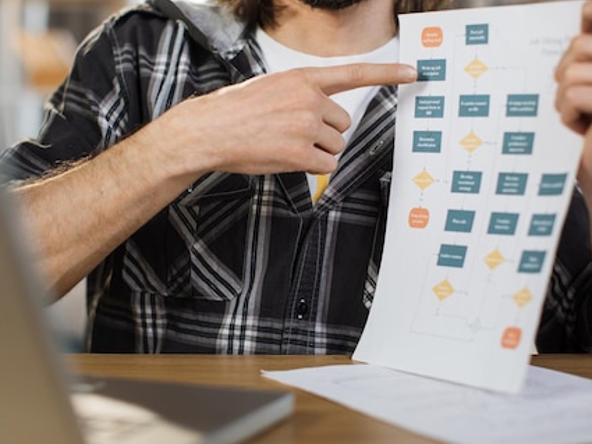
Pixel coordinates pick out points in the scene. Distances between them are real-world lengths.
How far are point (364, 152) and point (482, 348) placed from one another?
472mm

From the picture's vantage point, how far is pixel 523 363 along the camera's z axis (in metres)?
0.88

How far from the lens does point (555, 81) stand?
94 cm

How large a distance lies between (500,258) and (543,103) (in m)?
0.14

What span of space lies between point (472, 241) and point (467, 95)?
0.47 feet

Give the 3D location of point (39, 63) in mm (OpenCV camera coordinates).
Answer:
(-1138, -705, 4775)

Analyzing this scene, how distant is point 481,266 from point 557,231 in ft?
0.29

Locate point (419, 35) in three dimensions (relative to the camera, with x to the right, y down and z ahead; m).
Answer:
(0.12, -0.18, 1.06)

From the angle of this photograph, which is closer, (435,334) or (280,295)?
(435,334)

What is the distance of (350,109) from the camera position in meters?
1.44

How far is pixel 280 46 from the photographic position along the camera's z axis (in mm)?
1509

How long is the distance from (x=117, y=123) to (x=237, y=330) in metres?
0.32

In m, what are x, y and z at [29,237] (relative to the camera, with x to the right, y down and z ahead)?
(-0.29, 0.02, 1.17)

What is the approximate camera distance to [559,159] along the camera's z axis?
3.03ft

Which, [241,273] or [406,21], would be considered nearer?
[406,21]

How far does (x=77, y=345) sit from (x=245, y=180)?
1253 mm

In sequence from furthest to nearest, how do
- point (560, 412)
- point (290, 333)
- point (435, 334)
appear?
point (290, 333)
point (435, 334)
point (560, 412)

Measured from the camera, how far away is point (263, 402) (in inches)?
30.5

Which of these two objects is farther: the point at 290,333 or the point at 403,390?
the point at 290,333

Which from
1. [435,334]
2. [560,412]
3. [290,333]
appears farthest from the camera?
[290,333]

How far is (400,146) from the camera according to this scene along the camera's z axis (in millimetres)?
1073

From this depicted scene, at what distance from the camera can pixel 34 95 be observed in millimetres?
5058

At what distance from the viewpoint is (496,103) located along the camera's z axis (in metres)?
0.98
